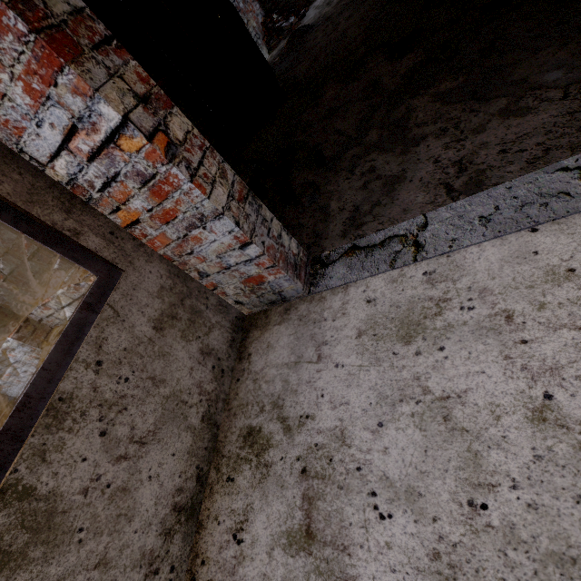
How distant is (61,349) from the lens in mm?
1124

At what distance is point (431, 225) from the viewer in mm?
1464

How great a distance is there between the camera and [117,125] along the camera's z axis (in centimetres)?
103

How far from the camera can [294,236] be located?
216 cm

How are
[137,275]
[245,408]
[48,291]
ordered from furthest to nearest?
[48,291], [245,408], [137,275]

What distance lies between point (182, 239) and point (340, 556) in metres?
1.43

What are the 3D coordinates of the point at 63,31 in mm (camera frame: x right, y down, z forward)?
(-709, -809, 906)

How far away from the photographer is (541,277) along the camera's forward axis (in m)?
1.06

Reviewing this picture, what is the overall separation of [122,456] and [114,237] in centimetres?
96

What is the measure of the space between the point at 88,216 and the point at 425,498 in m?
1.72

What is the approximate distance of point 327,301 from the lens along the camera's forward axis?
63.9 inches

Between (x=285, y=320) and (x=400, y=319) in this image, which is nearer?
(x=400, y=319)

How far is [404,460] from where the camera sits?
1.00 metres

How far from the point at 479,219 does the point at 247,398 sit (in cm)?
145

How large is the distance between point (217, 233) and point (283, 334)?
0.68 m

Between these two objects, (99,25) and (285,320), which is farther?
(285,320)

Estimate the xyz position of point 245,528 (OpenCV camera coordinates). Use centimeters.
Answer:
(-19, 99, 120)

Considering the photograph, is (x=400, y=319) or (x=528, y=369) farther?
(x=400, y=319)

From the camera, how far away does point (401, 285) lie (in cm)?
139

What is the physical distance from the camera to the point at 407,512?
92 centimetres

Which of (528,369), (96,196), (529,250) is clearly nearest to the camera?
(528,369)

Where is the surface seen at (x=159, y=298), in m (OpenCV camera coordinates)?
(-0.68, 0.04, 1.50)

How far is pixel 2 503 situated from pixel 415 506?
1.27 m
